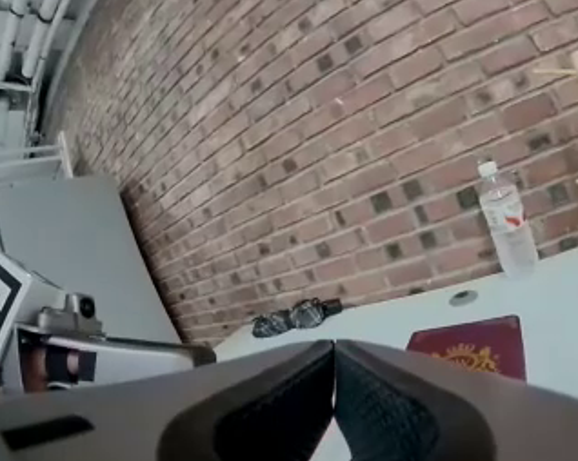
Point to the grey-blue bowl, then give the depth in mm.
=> I don't see the grey-blue bowl anywhere in the frame.
